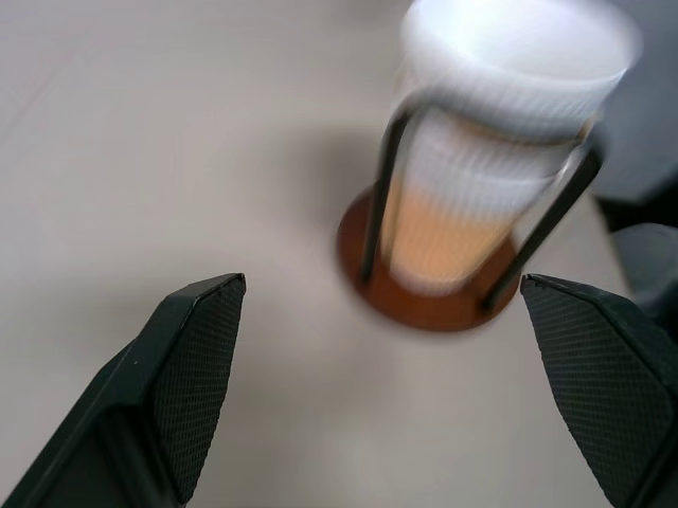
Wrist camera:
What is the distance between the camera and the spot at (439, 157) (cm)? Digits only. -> 16
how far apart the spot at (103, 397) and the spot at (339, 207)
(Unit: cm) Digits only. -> 21
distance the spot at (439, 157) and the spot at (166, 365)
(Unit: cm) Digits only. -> 13
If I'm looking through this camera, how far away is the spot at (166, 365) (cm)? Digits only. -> 6
